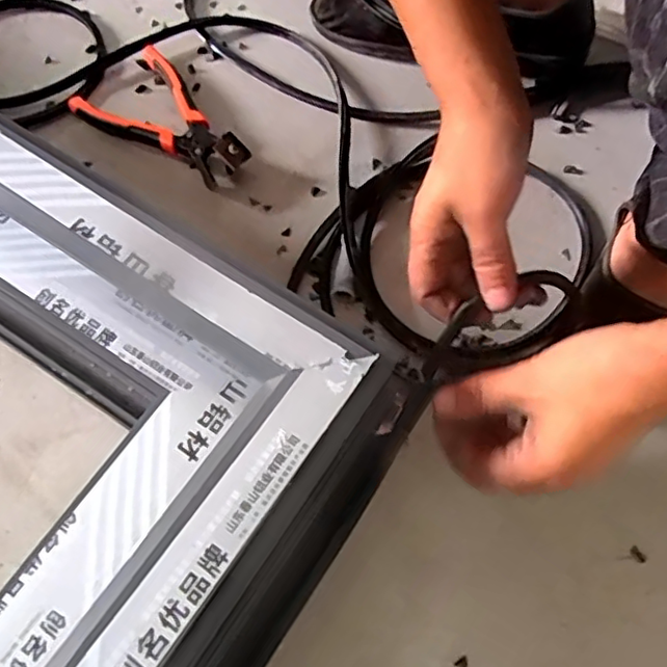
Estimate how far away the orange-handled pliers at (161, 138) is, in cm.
53.2
